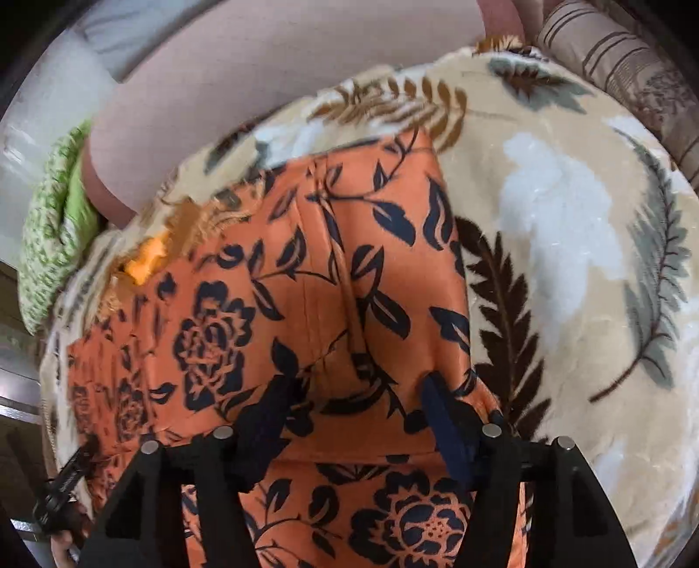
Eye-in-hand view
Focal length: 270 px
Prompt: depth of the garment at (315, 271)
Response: 12.9 cm

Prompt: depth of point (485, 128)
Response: 14.4 cm

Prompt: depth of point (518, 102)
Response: 14.4 cm

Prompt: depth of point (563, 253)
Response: 10.5 cm

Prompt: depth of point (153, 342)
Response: 16.4 cm

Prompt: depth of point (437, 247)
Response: 11.4 cm

